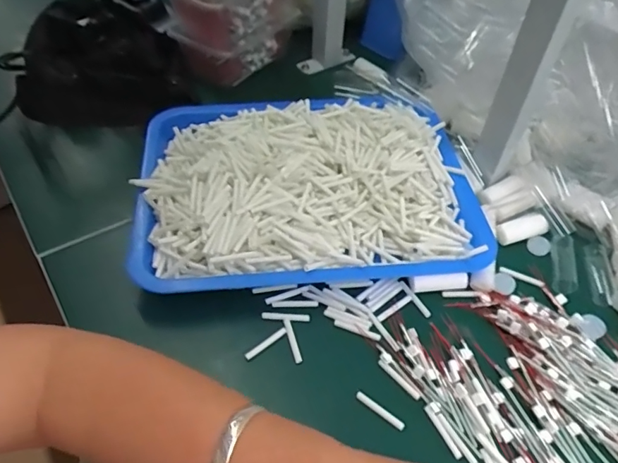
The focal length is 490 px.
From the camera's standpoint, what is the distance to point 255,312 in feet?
1.373

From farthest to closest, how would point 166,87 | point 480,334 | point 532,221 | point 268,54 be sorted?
point 268,54 → point 166,87 → point 532,221 → point 480,334

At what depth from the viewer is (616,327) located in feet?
1.379

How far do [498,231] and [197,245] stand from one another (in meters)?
0.287

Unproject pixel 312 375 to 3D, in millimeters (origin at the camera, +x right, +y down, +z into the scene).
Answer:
(3, 114, 387)

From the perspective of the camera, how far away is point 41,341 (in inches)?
12.14

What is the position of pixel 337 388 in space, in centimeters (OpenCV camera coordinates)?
(2.2, 12.1, 37.8)

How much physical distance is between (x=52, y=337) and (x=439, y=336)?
0.293m

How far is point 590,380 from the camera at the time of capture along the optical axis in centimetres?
38.4

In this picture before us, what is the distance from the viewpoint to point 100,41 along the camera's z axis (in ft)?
1.927

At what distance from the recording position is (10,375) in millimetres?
294

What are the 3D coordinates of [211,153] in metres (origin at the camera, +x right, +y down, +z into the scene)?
(-0.091, -0.073, 0.456)

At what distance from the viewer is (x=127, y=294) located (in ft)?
1.377

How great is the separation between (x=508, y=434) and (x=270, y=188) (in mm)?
275

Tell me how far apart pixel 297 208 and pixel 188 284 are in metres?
0.120

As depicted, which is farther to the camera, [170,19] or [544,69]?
[170,19]

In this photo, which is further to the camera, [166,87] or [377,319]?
[166,87]

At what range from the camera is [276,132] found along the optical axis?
49.6 cm

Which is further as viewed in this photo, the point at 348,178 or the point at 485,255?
the point at 348,178

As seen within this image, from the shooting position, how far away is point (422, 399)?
14.76 inches

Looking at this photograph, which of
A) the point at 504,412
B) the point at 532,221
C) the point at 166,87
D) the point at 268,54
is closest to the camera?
the point at 504,412

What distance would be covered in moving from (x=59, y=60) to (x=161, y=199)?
242 millimetres

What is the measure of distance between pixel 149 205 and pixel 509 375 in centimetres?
34.2
